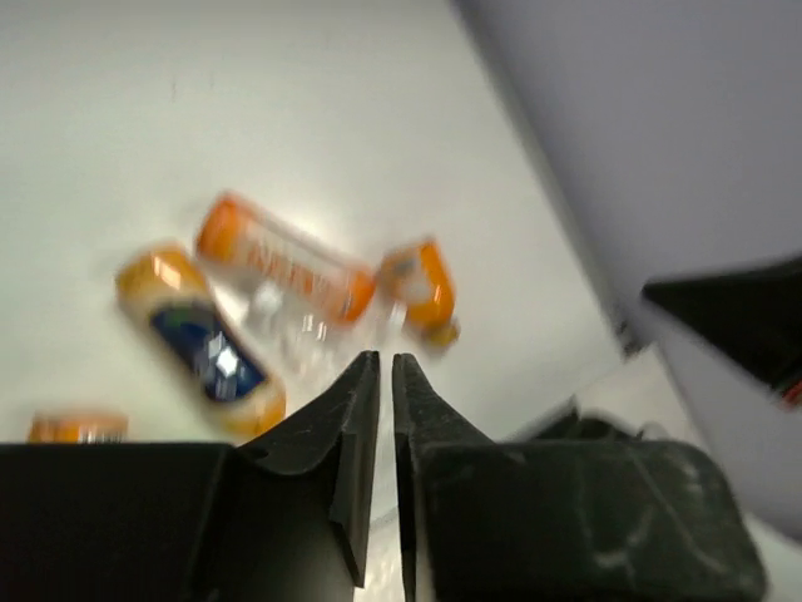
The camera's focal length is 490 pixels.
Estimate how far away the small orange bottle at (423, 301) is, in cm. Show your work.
Physical span ≈ 12.0 cm
Edges: (402, 248), (441, 347)
Apparent span = sqrt((441 - 402)^2 + (347 - 248)^2) = 106 px
Distance from the camera = focal length * physical span / apparent span = 490 * 12.0 / 106 = 55.5 cm
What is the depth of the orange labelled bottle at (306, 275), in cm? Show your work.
Physical span ≈ 17.1 cm
Edges: (206, 220), (365, 308)
Apparent span = sqrt((365 - 206)^2 + (308 - 220)^2) = 182 px
Distance from the camera = focal length * physical span / apparent span = 490 * 17.1 / 182 = 46.0 cm
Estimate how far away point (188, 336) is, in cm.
41.7
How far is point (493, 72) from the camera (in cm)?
77.7
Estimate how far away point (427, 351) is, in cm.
58.0
